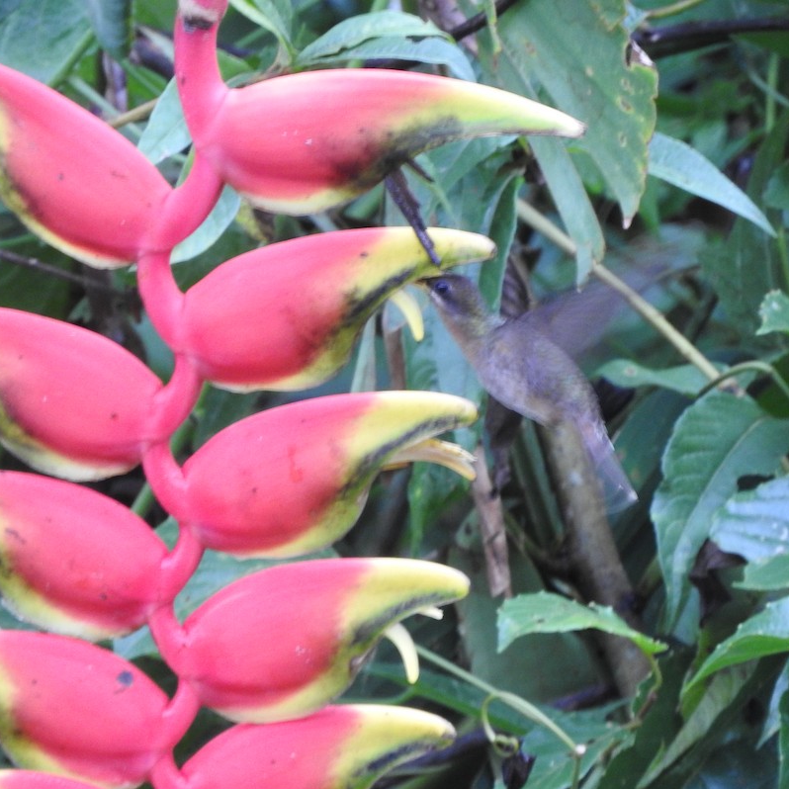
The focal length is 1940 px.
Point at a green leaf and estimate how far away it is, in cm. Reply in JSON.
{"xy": [706, 485], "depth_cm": 71.9}
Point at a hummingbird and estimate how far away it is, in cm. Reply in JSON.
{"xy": [529, 374], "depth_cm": 64.5}
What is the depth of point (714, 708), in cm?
67.1
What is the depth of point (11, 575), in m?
0.439
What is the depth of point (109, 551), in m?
0.443
